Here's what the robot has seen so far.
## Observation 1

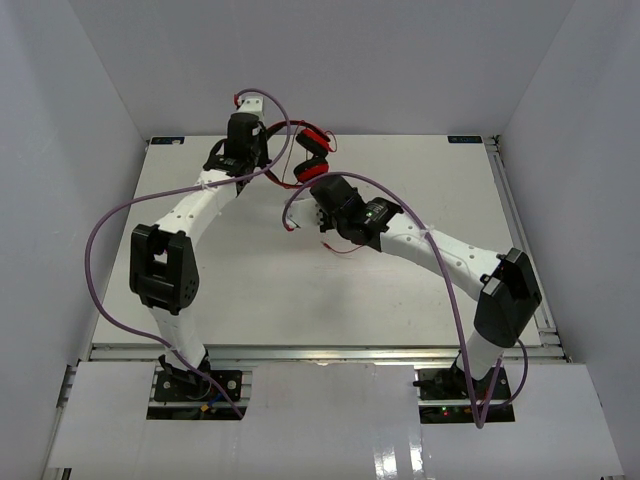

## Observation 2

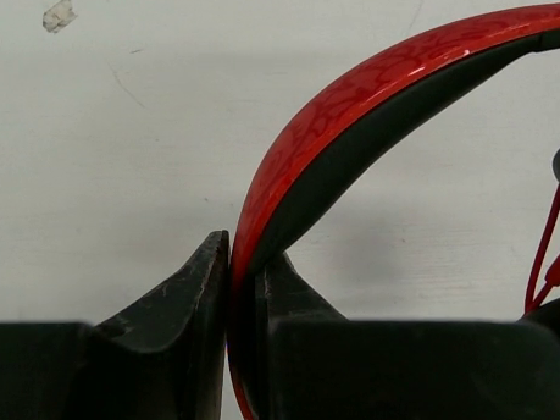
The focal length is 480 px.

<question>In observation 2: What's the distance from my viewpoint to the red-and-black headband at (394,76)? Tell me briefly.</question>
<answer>4.0 inches or so.</answer>
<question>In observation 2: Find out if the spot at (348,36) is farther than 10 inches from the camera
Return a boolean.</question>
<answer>true</answer>
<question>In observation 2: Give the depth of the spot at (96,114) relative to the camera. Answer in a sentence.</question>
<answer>The depth is 13.8 inches.</answer>
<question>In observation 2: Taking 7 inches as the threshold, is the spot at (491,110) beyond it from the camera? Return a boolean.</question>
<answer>true</answer>
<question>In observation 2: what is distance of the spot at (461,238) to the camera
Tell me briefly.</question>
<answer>13.8 inches.</answer>
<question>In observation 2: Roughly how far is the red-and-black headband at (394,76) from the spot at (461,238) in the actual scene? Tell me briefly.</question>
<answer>About 10.9 inches apart.</answer>
